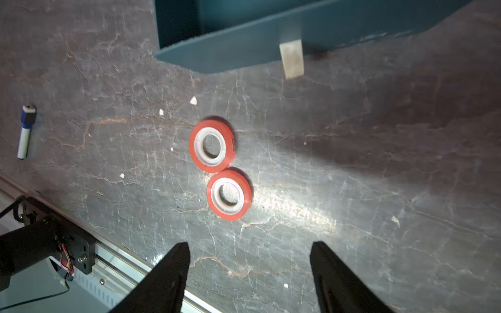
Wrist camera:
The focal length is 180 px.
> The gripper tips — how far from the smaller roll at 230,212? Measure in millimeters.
Close to 103 mm.
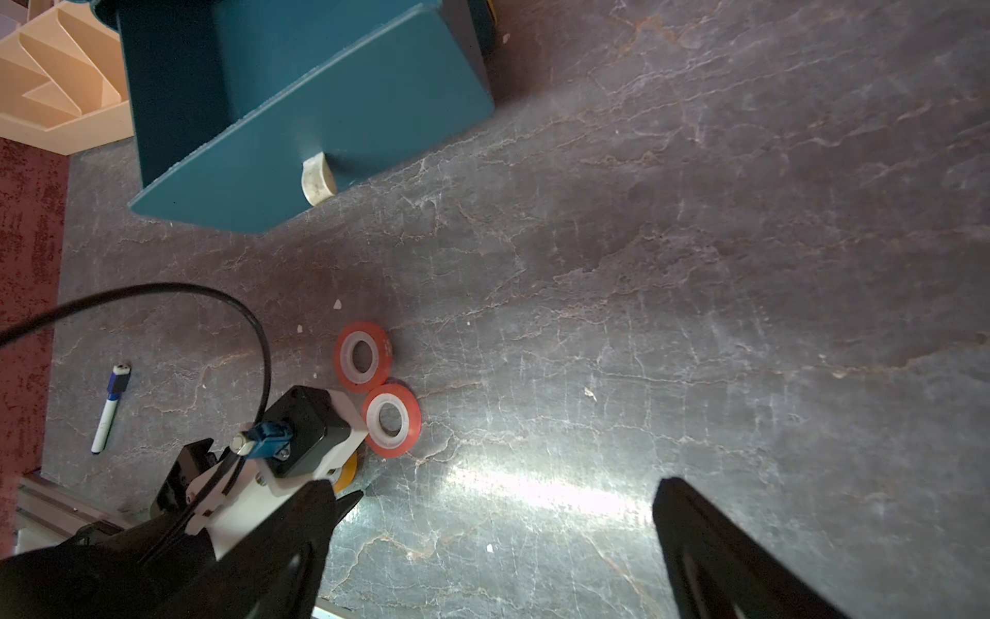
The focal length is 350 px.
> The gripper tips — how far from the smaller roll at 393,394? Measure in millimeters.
Close to 192 mm.
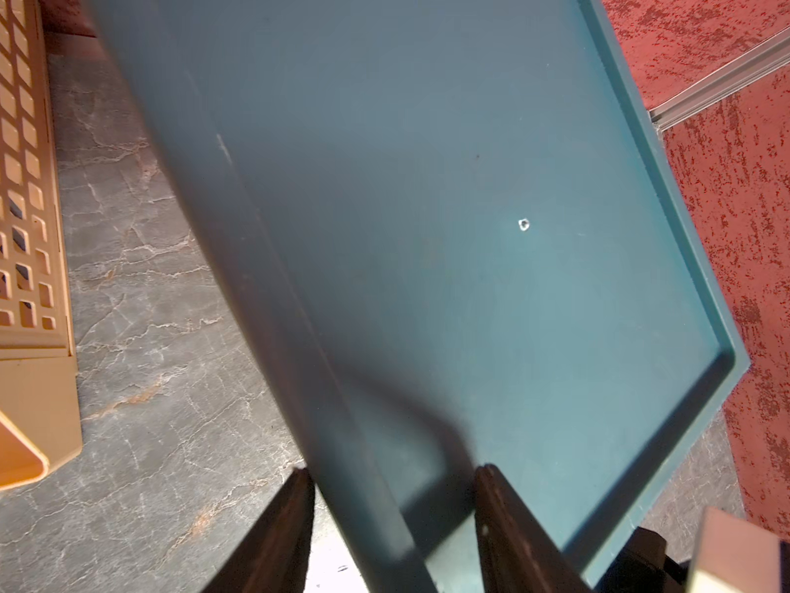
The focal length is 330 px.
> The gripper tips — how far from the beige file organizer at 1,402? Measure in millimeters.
Close to 202 mm.
